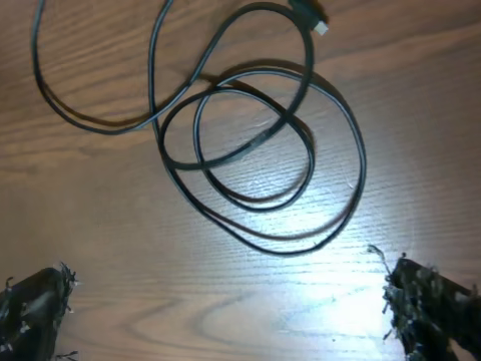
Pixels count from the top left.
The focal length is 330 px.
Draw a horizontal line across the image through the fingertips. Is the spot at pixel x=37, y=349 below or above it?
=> Below.
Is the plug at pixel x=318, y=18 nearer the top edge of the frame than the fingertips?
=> Yep.
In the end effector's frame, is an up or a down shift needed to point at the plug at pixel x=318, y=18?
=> Up.
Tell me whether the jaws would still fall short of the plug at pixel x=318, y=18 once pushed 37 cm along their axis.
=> Nope.
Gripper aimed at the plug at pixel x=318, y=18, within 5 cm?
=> Nope.
